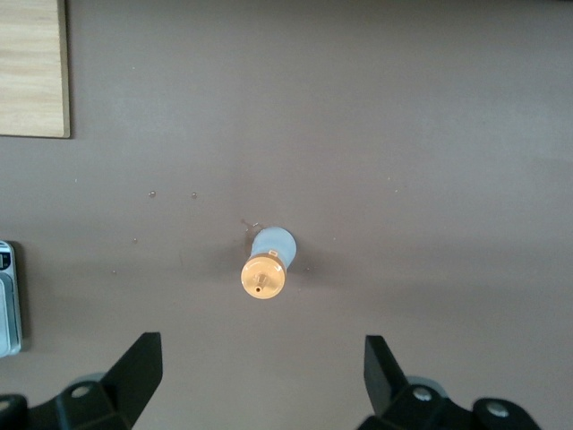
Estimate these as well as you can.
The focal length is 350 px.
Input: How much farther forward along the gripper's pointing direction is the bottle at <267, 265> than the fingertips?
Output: 24.9 centimetres.
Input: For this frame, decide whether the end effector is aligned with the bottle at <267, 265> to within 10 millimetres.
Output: No.
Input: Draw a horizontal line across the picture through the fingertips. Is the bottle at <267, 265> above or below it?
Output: Above.
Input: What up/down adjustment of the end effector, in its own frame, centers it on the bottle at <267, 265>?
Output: 2.8 centimetres down.
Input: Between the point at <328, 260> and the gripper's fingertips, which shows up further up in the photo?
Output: The point at <328, 260>.
